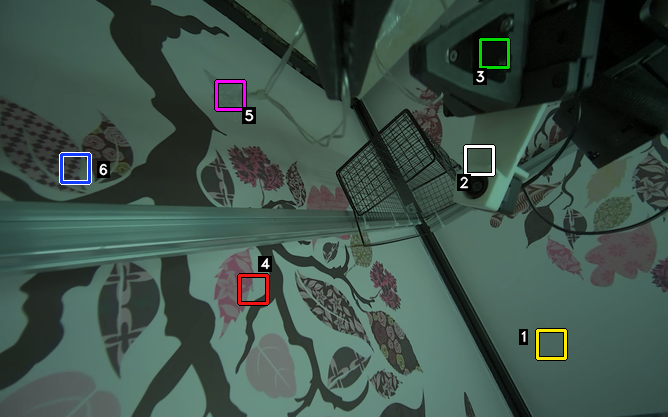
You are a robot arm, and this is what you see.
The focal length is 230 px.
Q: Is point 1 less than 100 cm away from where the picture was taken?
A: Yes
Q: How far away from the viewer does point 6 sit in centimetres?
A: 20.1 cm
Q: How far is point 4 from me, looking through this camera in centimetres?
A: 25.5 cm
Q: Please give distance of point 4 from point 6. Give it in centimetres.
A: 18.3 cm
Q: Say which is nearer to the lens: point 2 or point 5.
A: Point 2
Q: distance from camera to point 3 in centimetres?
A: 15.6 cm
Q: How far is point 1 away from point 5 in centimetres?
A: 81.7 cm
